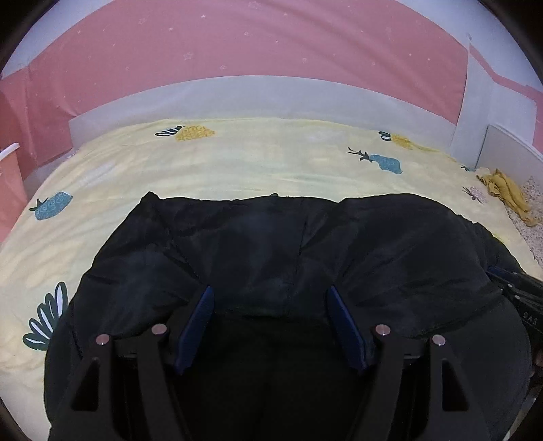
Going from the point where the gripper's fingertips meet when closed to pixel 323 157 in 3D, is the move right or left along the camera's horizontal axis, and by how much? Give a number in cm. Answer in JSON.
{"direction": "right", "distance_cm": 12.6}

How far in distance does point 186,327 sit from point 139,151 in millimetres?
507

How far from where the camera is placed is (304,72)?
0.505m

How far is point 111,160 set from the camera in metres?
0.387

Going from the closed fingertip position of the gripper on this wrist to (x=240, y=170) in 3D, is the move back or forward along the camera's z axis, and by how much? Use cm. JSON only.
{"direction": "forward", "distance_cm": 23.9}

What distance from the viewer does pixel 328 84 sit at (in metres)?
0.532

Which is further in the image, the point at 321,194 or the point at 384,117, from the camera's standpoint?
the point at 384,117

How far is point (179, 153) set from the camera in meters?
0.419

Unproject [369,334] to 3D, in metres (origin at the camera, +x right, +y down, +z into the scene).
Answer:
(0.041, 0.042, 0.071)

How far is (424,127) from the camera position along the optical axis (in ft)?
2.025

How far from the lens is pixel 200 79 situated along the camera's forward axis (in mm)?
493

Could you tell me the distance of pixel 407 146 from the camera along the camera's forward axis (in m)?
0.618

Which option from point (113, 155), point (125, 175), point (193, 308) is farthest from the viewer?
point (113, 155)

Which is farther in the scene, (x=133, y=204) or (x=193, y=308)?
(x=133, y=204)

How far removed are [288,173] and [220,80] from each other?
42.4cm

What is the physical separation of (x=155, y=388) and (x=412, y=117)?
0.969 metres

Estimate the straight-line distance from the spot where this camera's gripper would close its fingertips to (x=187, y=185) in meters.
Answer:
0.262

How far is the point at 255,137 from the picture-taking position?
0.497m

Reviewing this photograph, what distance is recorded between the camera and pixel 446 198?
1.273 ft

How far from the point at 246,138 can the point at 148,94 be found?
1.319ft

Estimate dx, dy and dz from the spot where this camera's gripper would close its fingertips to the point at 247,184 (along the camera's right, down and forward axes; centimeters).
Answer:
(-3.4, -11.6, 20.6)

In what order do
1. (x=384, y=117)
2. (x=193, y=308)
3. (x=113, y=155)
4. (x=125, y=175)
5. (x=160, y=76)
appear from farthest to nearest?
(x=384, y=117) → (x=160, y=76) → (x=113, y=155) → (x=125, y=175) → (x=193, y=308)

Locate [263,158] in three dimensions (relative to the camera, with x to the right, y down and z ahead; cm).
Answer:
(-1.1, -15.4, 41.3)

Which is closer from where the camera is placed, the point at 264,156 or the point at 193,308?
the point at 193,308

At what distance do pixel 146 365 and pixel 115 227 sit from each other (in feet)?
0.842

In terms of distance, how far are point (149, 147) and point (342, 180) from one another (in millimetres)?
467

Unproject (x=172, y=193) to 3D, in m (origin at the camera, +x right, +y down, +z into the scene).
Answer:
(-0.153, -0.063, 0.303)
